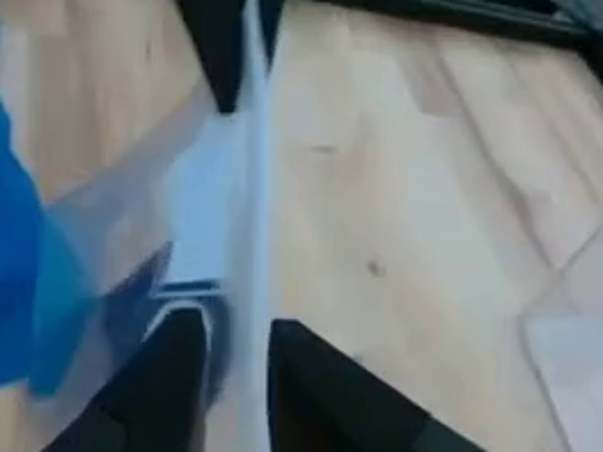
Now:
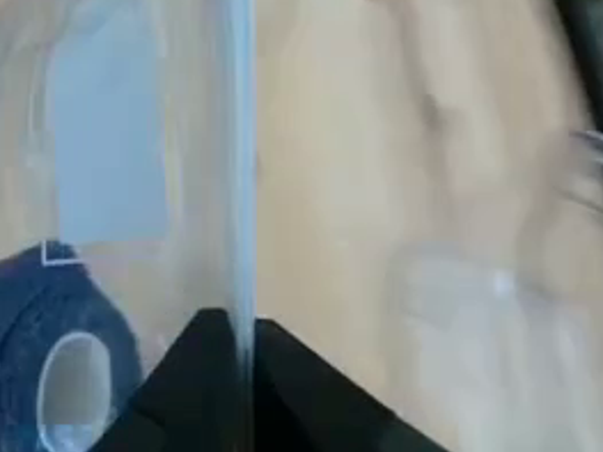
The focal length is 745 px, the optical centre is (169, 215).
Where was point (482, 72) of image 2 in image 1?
[552, 153]
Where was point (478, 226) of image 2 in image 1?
[588, 285]
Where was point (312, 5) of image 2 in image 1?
[389, 131]
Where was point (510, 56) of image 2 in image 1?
[573, 134]
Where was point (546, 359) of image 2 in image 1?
out of view
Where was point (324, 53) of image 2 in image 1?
[410, 168]
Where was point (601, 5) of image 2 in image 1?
out of view
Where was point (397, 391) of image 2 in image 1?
[557, 441]
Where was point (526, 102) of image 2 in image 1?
[600, 169]
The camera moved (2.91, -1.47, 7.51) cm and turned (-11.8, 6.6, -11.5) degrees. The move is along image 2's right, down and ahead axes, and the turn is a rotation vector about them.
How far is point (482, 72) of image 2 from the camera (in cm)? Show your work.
Same point in image 1: (552, 153)
Lens distortion: small
Without the rotation = (552, 153) rotated by (11.8, -6.6, 11.5) degrees = (478, 71)
Parallax in x = 478 − 482 = -4 px, too small to triangulate
Depth ≈ 50.6 cm
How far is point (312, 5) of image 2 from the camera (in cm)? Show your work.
Same point in image 1: (389, 131)
Lens distortion: small
Without the rotation = (389, 131) rotated by (11.8, -6.6, 11.5) degrees = (333, 14)
Parallax in x = 333 − 312 = 21 px
Pixels from centre = 333 − 169 = 164 px
Depth = (focal length × move right − pixels from centre × move ahead) / parallax = (745 × 2.91 − 164 × 7.51) / 21 = (2167.95 − 1231.64) / 21 = 936.31 / 21 = 44.6 cm
